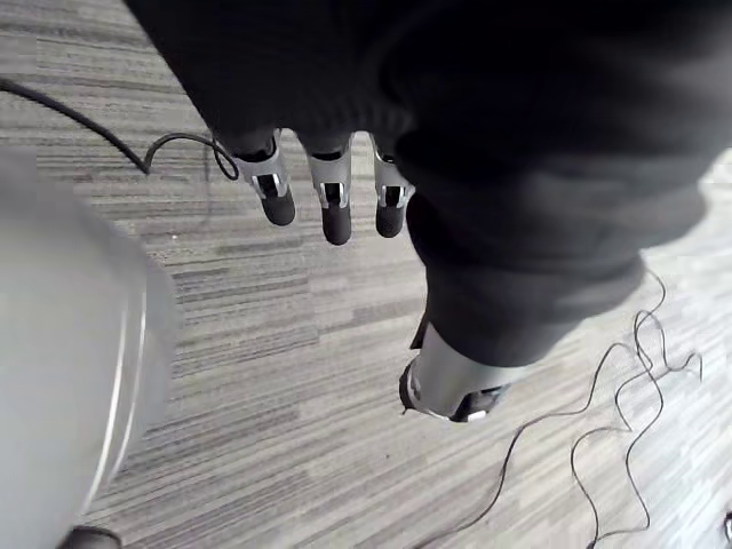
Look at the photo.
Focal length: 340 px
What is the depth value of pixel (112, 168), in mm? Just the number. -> 517
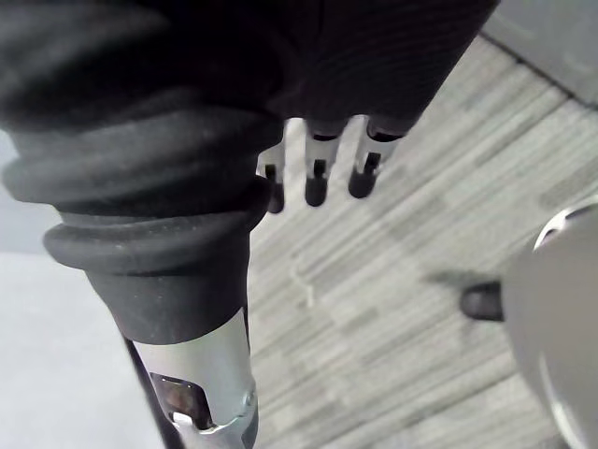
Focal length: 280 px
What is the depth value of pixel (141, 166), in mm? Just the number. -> 40
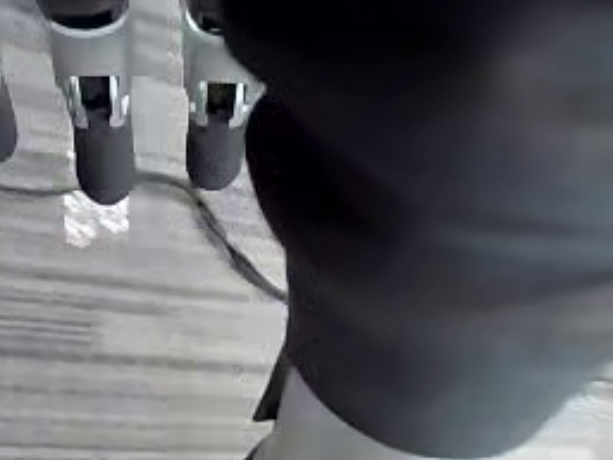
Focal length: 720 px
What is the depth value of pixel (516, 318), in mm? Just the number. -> 81
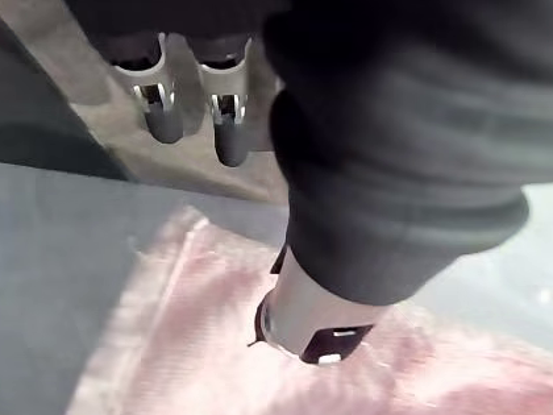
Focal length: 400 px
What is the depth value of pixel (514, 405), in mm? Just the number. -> 136
